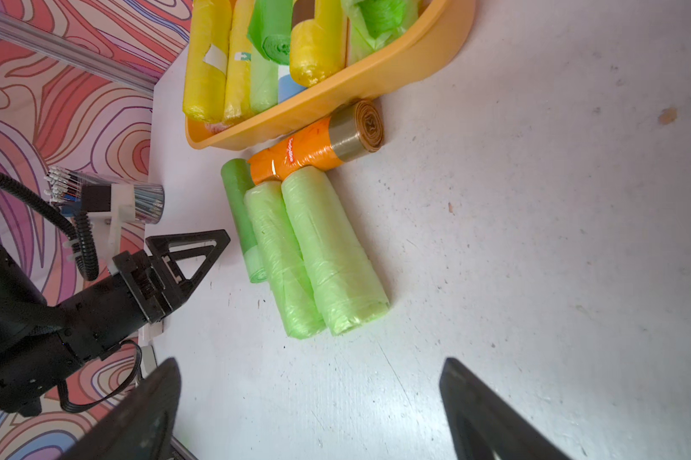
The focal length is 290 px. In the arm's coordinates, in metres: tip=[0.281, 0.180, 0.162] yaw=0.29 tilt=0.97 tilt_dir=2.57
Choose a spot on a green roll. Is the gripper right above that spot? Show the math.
Green roll: at (350, 295)
Where the gripper would land: (458, 324)
Error right in the image ≈ -0.060 m
Error up in the image ≈ 0.018 m
Image right, in the arm's axes = (cos(yaw), sin(yaw)) = (cos(0.29), sin(0.29)) = (0.958, 0.286)
Image up, in the arm's axes = (-sin(yaw), cos(yaw)) = (-0.286, 0.958)
Move = error right × image right + error up × image up = -0.060 × (0.958, 0.286) + 0.018 × (-0.286, 0.958) = (-0.063, 0.000) m
Goal = tip + move = (0.281, 0.180) + (-0.063, 0.000) = (0.218, 0.180) m
Distance to move = √((-0.063)² + 0.000²) = 0.063 m
Lined up (within 0.02 m)? 0.063 ≥ 0.02, so no
